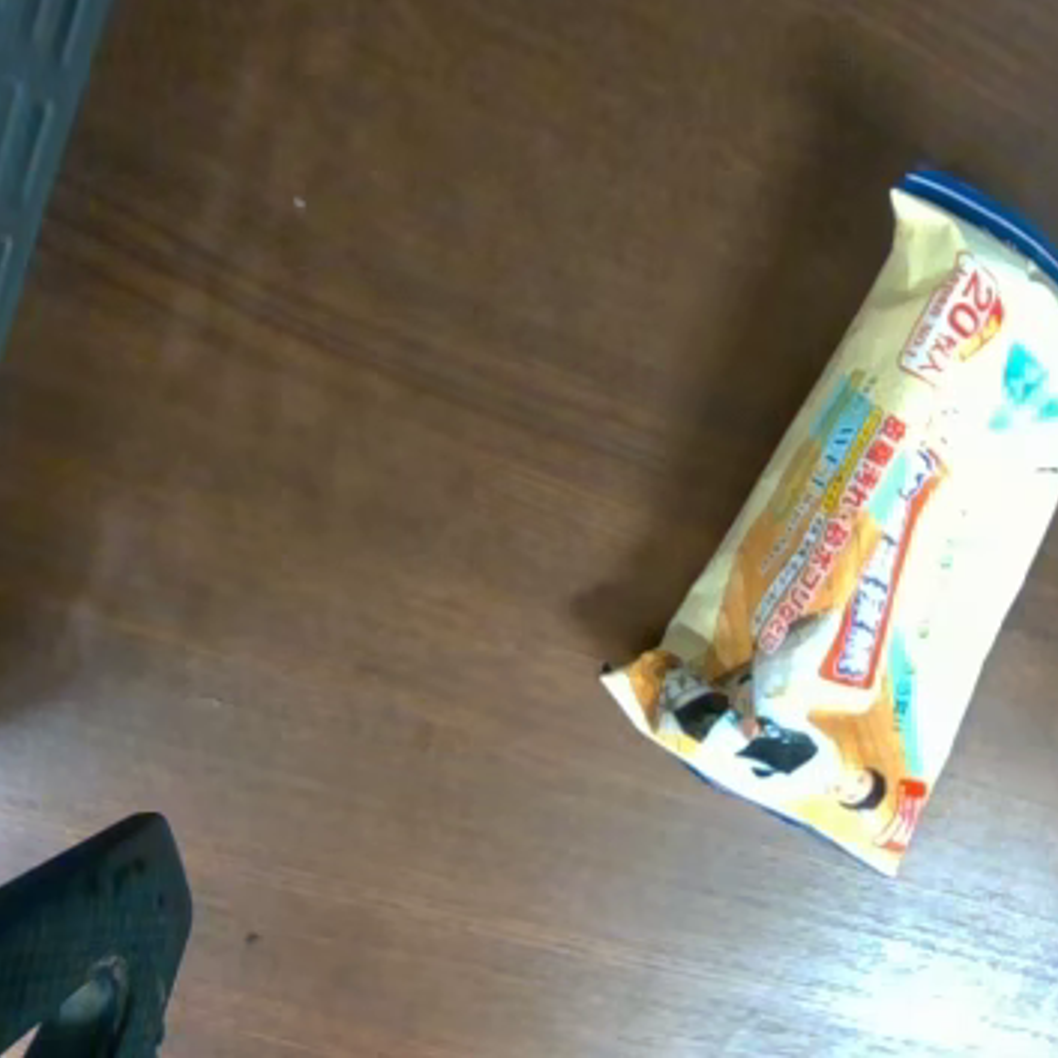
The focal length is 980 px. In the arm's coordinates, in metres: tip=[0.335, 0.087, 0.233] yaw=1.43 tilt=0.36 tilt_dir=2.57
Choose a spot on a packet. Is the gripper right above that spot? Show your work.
Packet: pixel (987, 388)
Where the gripper would land: (556, 523)
Error right in the image ≈ 0.134 m
Error up in the image ≈ 0.047 m
Image right, in the arm's axes = (cos(yaw), sin(yaw)) = (cos(1.43), sin(1.43)) = (0.140, 0.990)
Image up, in the arm's axes = (-sin(yaw), cos(yaw)) = (-0.990, 0.140)
Move = error right · image right + error up · image up = 0.134 · (0.140, 0.990) + 0.047 · (-0.990, 0.140) = (-0.028, 0.139) m
New position = tip + move = (0.335, 0.087) + (-0.028, 0.139) = (0.307, 0.226) m
Length of the move = √((-0.028)² + 0.139²) = 0.142 m
Lined up (within 0.02 m)? 0.142 ≥ 0.02, so no
